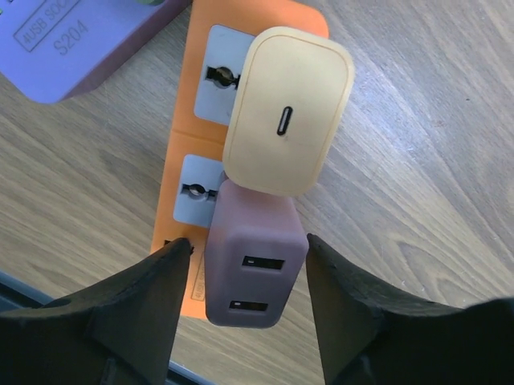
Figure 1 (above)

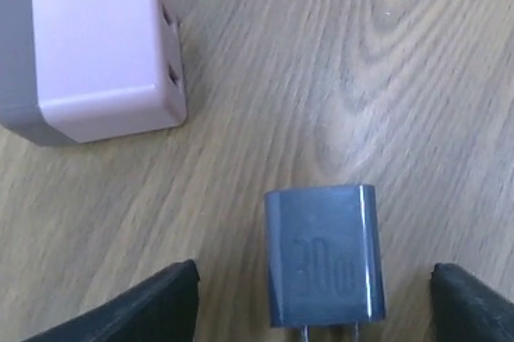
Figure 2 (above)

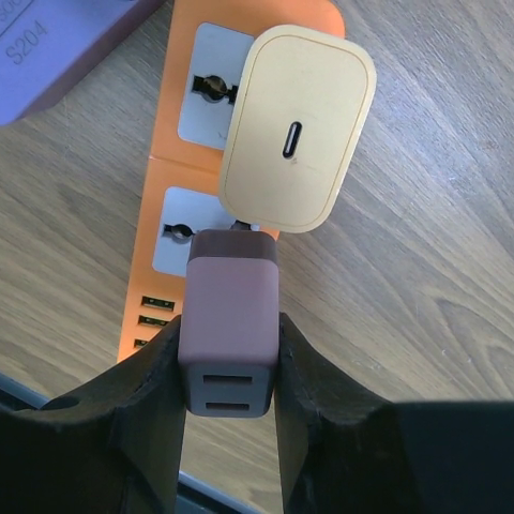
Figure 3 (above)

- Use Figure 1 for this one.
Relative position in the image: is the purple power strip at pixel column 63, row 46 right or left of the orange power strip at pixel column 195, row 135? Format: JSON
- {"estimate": "left"}
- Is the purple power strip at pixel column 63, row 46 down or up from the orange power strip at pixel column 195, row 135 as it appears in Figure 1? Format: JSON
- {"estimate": "up"}
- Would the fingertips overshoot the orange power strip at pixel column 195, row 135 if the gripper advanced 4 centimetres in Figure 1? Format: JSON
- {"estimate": true}
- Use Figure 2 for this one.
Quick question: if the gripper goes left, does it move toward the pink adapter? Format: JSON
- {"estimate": true}
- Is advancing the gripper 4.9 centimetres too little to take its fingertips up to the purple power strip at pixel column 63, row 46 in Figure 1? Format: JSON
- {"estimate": false}
